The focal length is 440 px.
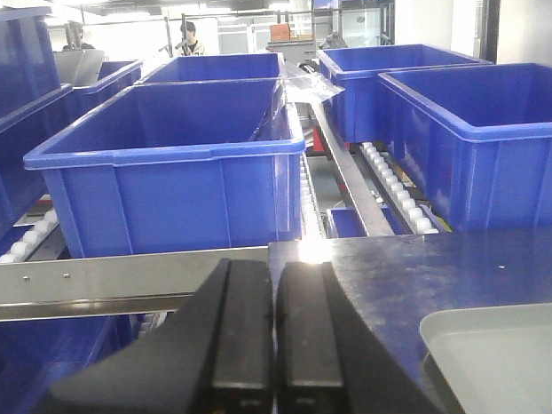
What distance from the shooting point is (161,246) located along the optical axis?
61.9 centimetres

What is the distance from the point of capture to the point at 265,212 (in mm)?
602

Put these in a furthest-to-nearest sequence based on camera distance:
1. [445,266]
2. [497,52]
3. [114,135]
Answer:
1. [497,52]
2. [114,135]
3. [445,266]

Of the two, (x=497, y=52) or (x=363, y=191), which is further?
(x=497, y=52)

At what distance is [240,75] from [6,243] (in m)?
0.876

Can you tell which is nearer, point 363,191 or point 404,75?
point 363,191

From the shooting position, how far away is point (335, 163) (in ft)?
2.907

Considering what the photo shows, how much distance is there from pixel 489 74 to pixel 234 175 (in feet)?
2.236

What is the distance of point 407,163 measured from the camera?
2.721 ft

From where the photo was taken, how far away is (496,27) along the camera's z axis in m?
1.113

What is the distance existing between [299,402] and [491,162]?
585 millimetres

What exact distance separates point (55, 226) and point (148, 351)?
0.784 metres

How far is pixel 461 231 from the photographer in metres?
0.623

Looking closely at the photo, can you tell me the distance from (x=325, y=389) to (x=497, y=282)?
46.2cm

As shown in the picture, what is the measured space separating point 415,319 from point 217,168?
0.966ft

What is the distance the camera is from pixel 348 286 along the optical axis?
0.478 m

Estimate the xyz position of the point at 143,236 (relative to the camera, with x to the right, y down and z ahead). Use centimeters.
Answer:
(-18.5, 4.1, 61.0)

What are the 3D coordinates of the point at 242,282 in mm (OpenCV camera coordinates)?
(-8, 18, 108)

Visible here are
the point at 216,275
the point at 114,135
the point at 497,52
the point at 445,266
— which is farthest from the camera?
the point at 497,52

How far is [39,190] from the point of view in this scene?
85.0 centimetres

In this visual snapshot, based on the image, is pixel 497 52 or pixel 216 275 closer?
pixel 216 275

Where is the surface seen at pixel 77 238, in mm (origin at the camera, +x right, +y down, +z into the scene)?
(-274, 43, 605)

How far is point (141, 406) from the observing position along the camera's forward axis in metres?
0.059
